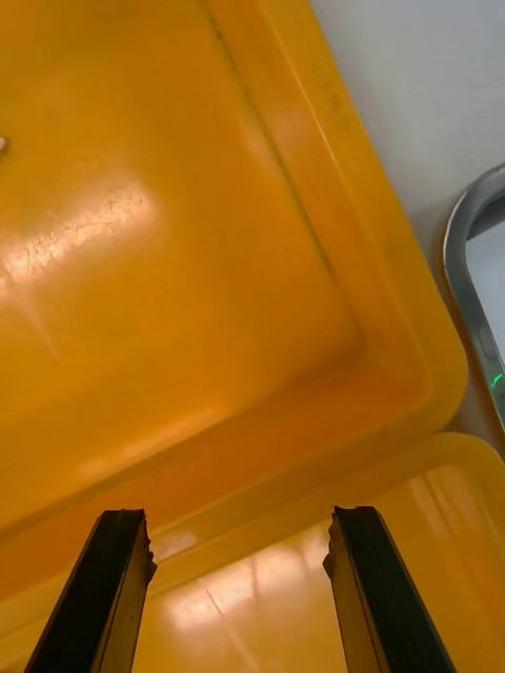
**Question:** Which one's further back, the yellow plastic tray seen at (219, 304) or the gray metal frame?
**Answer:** The yellow plastic tray is further.

